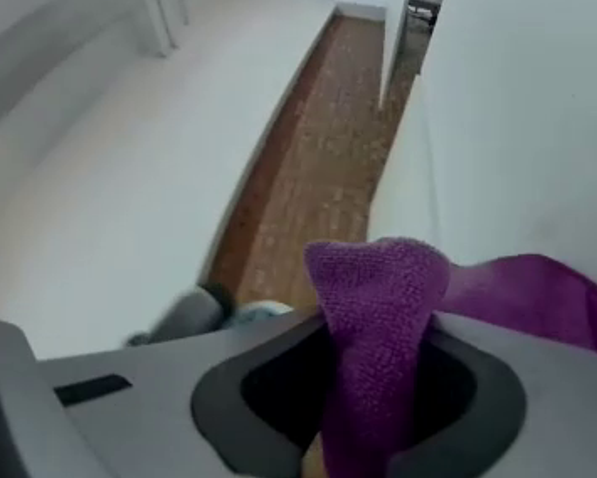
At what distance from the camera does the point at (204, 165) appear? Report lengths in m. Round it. 1.4 meters
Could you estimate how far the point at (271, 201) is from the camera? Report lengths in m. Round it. 1.4 meters
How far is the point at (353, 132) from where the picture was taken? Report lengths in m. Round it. 1.6 meters
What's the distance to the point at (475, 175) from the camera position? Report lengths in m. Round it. 0.2 meters
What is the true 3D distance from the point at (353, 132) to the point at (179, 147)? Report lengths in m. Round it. 1.1 meters
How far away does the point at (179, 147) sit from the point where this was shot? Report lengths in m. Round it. 1.5 meters
